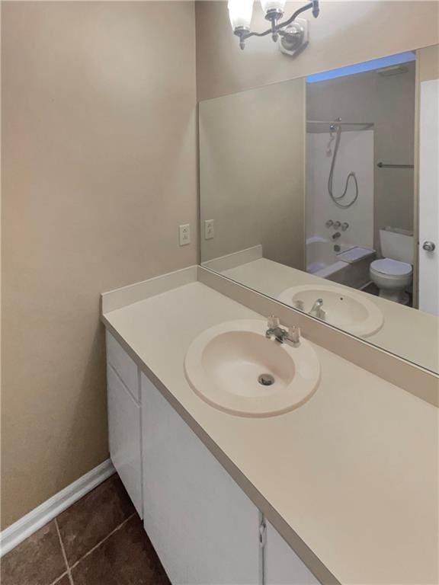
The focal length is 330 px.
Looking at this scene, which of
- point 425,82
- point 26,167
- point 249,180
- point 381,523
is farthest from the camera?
point 249,180

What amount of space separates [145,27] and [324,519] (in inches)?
68.5

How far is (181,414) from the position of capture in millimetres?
907

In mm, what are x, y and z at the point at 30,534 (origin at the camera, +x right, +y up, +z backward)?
(-788, -1007, -1376)

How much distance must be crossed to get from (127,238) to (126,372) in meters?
0.57

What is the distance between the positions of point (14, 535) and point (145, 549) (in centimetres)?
54

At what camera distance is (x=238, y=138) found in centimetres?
153

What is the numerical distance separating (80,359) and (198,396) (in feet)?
2.39

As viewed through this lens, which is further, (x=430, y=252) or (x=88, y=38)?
(x=88, y=38)

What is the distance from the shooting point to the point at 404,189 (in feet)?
3.22

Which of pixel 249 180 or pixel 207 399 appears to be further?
pixel 249 180

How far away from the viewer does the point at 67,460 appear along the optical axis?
1465mm

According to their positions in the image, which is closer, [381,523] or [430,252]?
[381,523]

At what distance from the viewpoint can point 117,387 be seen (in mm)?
1385

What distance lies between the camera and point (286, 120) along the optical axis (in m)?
1.29

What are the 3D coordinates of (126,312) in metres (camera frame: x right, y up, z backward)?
(-0.41, -0.09, -1.46)

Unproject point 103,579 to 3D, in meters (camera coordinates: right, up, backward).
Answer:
(-0.43, -1.07, -1.23)

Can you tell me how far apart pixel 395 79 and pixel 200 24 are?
1.01m

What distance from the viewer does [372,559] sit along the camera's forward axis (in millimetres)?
547

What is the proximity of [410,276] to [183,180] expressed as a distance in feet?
3.57

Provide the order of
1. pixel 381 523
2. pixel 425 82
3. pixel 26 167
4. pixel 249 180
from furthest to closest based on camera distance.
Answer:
pixel 249 180
pixel 26 167
pixel 425 82
pixel 381 523

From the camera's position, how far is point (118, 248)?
1.44 metres

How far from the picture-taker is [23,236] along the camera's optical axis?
3.81 ft
